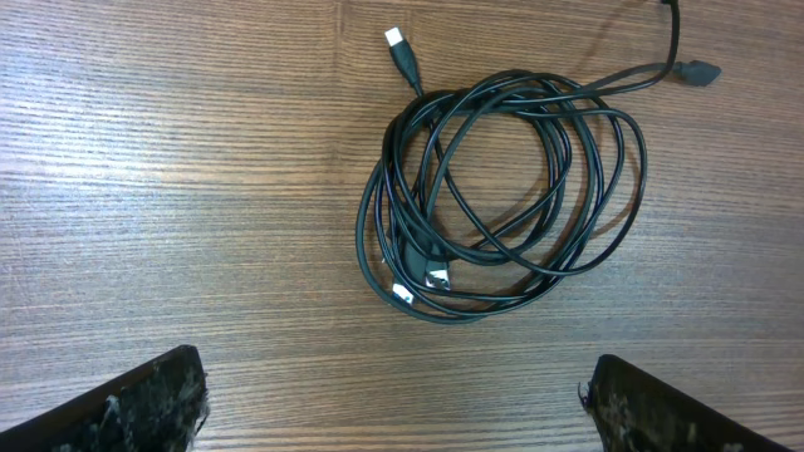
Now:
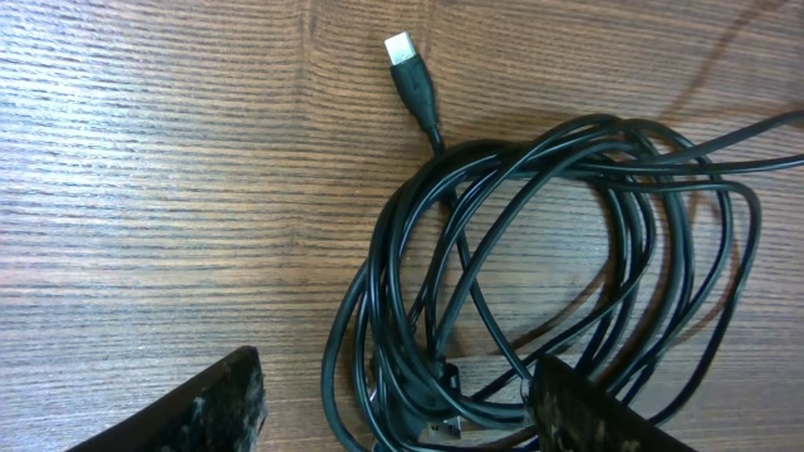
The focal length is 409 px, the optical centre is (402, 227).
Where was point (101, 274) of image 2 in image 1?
[221, 175]
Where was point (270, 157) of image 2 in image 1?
[320, 104]
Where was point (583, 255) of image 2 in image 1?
[525, 167]
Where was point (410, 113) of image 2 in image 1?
[403, 76]
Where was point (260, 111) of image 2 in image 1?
[313, 77]
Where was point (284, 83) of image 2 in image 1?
[326, 61]
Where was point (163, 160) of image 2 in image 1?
[258, 107]
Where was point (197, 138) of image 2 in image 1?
[278, 94]
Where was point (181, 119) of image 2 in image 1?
[268, 83]
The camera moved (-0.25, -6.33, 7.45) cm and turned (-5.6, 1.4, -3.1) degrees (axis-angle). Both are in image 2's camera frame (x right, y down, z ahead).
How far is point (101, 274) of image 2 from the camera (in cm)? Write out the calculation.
Match in image 1: (221, 175)
Lens distortion: small
Corrected for the turn = (221, 175) rotated by (5.6, -1.4, 3.1) degrees = (210, 123)
Parallax in y = 123 - 274 = -151 px
Pixels from centre = 123 - 227 = -104 px
Depth = (focal length * move down - pixels from centre * move ahead) / parallax = (409 * (-6.33) - (-104) * 7.45) / (-151) = (-2588.97 - (-774.8)) / (-151) = -1814.17 / (-151) = 12.0 cm
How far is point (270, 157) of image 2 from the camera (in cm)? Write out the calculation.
Match in image 1: (320, 104)
Lens distortion: small
Corrected for the turn = (320, 104) rotated by (5.6, -1.4, 3.1) degrees = (315, 53)
Parallax in y = 53 - 157 = -104 px
Pixels from centre = 53 - 227 = -174 px
Depth = (focal length * move down - pixels from centre * move ahead) / parallax = (409 * (-6.33) - (-174) * 7.45) / (-104) = (-2588.97 - (-1296.3)) / (-104) = -1292.67 / (-104) = 12.4 cm
